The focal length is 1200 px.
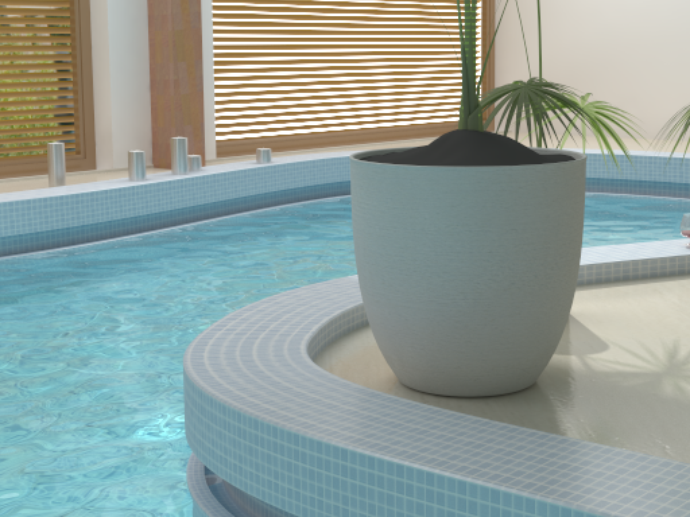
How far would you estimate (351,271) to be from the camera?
6.50 meters

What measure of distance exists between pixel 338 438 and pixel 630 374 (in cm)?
113

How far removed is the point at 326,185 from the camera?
380 inches

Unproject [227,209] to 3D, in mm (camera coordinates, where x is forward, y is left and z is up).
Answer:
(8732, 856, 360)

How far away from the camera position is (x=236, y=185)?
340 inches

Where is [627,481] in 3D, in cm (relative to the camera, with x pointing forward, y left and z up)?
(239, -57, -45)

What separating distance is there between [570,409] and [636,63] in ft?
31.2

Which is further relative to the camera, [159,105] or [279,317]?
[159,105]

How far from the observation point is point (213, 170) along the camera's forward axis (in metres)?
8.59

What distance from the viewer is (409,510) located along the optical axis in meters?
2.54

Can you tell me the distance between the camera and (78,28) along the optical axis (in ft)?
30.4

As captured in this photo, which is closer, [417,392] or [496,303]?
[496,303]

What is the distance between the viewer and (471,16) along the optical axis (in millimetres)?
3226

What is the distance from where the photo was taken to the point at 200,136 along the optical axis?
9.57 meters

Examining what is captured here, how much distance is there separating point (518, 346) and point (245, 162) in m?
6.21

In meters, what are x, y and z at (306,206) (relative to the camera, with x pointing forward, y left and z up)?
(9.14, 0.29, 0.40)

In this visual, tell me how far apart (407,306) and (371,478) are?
0.66m

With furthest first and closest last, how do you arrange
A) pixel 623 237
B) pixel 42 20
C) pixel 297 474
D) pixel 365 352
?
pixel 42 20 → pixel 623 237 → pixel 365 352 → pixel 297 474

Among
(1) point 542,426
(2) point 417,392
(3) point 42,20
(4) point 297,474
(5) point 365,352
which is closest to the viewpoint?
(4) point 297,474

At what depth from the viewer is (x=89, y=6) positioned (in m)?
9.29

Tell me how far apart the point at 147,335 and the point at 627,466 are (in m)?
2.99

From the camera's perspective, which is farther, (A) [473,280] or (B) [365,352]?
(B) [365,352]

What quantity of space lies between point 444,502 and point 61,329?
123 inches
